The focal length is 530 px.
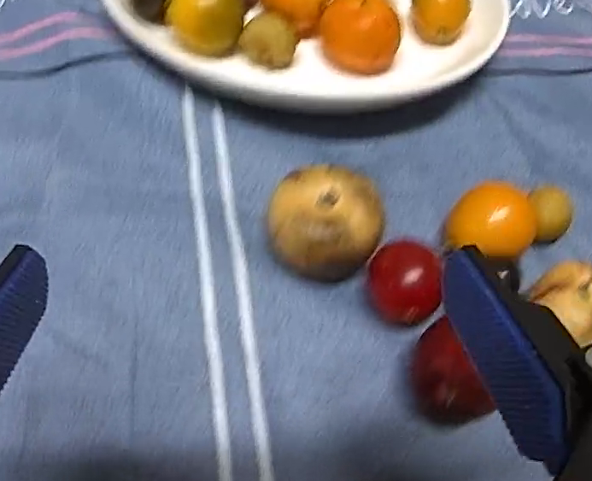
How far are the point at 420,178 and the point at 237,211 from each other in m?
0.09

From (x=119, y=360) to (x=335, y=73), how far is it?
18.0 centimetres

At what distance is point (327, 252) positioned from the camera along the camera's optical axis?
0.625 ft

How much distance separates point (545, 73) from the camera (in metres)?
0.29

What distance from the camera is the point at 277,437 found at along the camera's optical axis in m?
0.18

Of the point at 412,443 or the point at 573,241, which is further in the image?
the point at 573,241

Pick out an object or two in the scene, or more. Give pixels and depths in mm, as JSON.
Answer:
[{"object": "glossy white plate", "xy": [483, 49], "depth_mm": 258}]

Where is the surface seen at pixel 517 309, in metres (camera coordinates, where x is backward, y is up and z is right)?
(-0.094, -0.015, 0.042)

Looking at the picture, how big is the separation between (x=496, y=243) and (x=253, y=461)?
0.398 feet

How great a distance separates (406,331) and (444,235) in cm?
4.5

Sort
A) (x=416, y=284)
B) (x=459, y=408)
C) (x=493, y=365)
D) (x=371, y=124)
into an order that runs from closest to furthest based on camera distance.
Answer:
(x=493, y=365) < (x=459, y=408) < (x=416, y=284) < (x=371, y=124)

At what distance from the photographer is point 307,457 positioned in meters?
0.17

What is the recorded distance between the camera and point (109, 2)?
23.9 cm

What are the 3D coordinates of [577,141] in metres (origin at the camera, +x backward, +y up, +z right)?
(-0.263, 0.046, 0.159)

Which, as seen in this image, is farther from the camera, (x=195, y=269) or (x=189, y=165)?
(x=189, y=165)

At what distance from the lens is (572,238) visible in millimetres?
230

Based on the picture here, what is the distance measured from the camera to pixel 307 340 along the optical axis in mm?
196

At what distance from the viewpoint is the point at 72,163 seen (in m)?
0.22
